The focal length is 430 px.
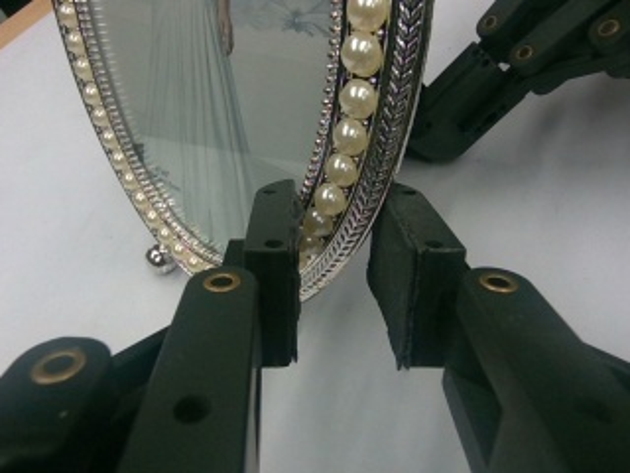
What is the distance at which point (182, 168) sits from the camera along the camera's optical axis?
0.14 m

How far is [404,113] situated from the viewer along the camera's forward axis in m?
0.08

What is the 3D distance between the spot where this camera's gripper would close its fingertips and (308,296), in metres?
0.02

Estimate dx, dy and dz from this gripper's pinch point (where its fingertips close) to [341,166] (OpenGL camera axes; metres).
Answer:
(0.003, 0.011, 0.015)

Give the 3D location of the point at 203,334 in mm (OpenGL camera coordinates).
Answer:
(-17, -15, -63)

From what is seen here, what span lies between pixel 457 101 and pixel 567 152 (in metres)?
0.06

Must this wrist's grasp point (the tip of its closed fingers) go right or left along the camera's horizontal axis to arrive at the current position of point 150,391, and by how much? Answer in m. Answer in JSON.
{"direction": "left", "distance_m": 0.023}

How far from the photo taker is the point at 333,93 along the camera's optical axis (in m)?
0.09

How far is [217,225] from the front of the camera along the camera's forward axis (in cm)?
14.2

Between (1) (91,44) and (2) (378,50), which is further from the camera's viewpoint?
(1) (91,44)

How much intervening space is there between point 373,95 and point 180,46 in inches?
2.39

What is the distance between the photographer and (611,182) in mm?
163

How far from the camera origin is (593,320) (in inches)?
5.28

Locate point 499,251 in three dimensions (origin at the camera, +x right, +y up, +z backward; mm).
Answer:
(66, -5, -154)

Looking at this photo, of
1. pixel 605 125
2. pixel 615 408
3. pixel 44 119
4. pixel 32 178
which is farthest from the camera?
pixel 44 119

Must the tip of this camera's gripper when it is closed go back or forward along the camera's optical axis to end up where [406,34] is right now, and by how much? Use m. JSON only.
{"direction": "back", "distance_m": 0.029}

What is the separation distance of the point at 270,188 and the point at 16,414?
7.0 centimetres

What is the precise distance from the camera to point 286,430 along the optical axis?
0.13m

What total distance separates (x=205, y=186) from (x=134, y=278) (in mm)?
65

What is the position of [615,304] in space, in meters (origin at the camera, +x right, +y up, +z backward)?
(0.095, -0.022, -0.136)

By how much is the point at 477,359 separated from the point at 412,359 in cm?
1.7

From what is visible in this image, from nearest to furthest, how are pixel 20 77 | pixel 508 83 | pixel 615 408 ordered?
pixel 615 408
pixel 508 83
pixel 20 77

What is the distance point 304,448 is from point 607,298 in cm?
10.7

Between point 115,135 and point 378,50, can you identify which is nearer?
point 378,50

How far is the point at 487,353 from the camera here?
64mm

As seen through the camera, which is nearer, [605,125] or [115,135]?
[115,135]

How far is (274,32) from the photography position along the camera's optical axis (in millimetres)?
99
